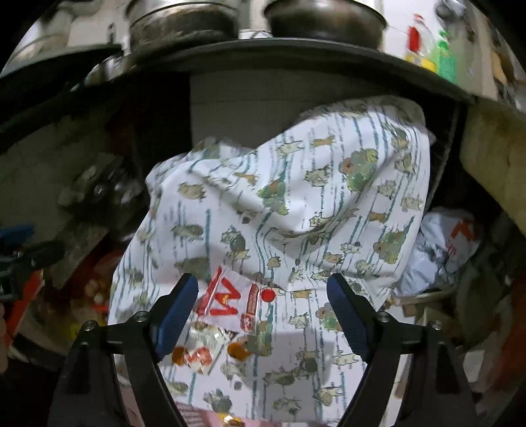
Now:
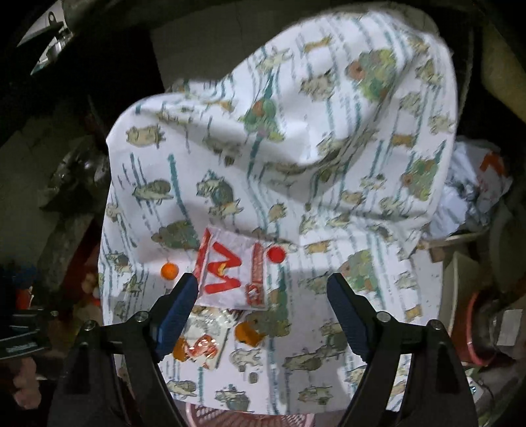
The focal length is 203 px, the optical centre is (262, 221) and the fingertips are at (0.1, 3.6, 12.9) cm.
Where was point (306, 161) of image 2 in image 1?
[300, 230]
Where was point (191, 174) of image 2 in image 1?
[218, 225]
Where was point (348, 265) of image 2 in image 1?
[323, 310]
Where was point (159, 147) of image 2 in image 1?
[201, 202]
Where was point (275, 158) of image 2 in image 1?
[279, 225]
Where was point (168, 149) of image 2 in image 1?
[206, 204]
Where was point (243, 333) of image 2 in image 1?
[234, 350]
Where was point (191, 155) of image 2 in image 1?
[220, 212]
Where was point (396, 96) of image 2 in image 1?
[375, 184]
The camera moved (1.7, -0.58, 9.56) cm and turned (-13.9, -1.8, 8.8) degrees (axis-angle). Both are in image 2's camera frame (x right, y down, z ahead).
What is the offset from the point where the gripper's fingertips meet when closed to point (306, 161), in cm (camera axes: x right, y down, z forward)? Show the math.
In image 1: (300, 230)
Lens distortion: too large to triangulate
Estimated depth ≈ 20.9 cm
Right of the camera ≈ 4.8 cm
Down from the camera ≈ -6.5 cm
Offset = (right, down, depth) - fingertips = (4.8, -6.5, 20.9) - (0.1, 3.6, 12.9) = (4.7, -10.1, 8.0) cm
Between the fingers? no
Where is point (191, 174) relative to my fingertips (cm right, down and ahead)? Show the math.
In image 1: (218, 225)
Lens distortion: too large to triangulate
Estimated depth ≈ 20.5 cm
Right of the camera ≈ -7.7 cm
Down from the camera ≈ -5.0 cm
Offset = (right, down, depth) - fingertips = (-7.7, -5.0, 20.5) - (0.1, 3.6, 12.9) = (-7.8, -8.6, 7.6) cm
Between the fingers? no
